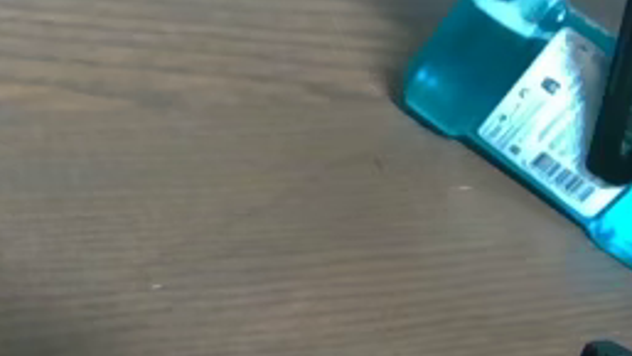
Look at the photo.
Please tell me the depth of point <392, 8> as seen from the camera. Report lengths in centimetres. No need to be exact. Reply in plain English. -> The depth of point <392, 8> is 43 centimetres.
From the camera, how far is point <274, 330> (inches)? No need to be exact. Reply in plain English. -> From the viewpoint of this photo, point <274, 330> is 11 inches away.
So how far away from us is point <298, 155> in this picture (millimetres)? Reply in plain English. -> The camera sees point <298, 155> at a depth of 329 millimetres.
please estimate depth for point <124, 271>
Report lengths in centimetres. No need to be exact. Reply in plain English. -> Point <124, 271> sits 26 centimetres from the camera.
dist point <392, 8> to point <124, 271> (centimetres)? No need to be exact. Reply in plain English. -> The actual distance between point <392, 8> and point <124, 271> is close to 23 centimetres.
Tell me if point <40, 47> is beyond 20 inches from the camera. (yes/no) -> no
